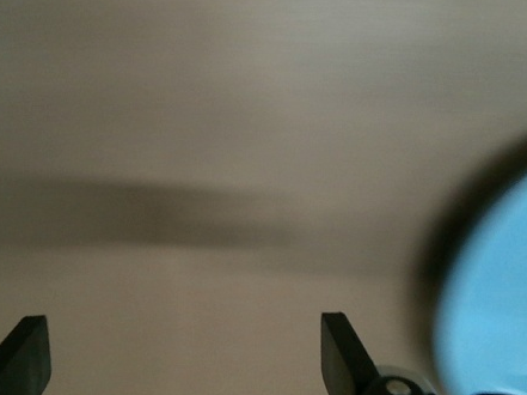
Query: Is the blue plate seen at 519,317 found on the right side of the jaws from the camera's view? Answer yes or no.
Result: yes
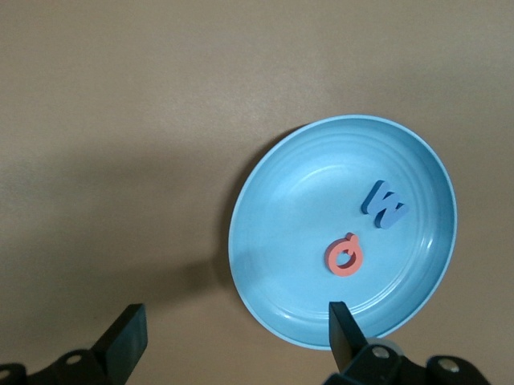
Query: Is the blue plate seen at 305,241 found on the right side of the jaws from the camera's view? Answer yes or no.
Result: yes
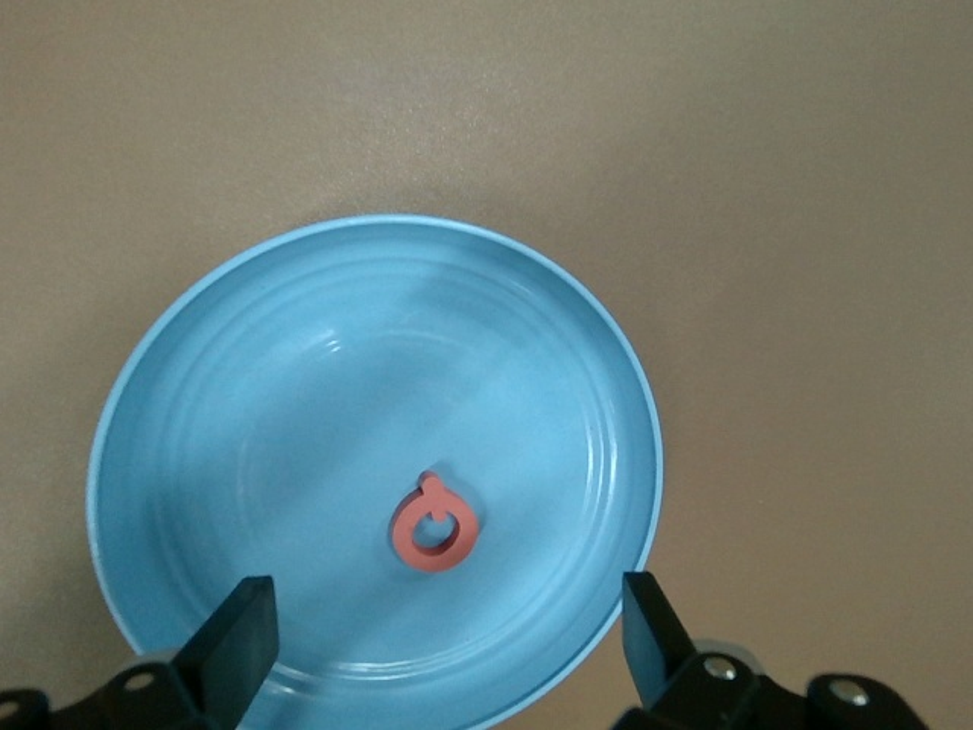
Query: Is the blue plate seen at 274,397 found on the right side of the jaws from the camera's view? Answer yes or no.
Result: no
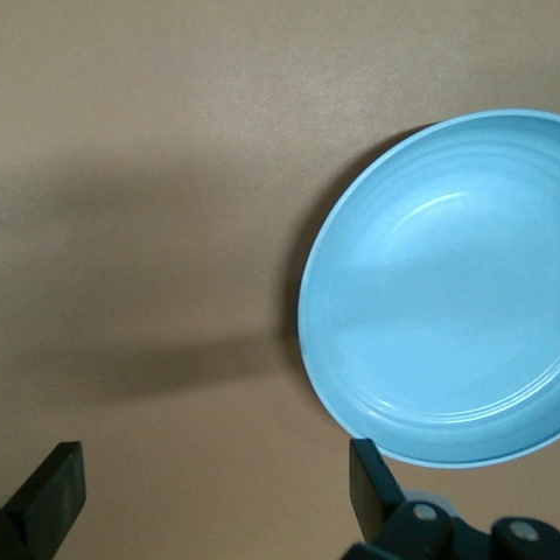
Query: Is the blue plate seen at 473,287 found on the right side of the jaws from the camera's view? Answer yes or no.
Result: yes
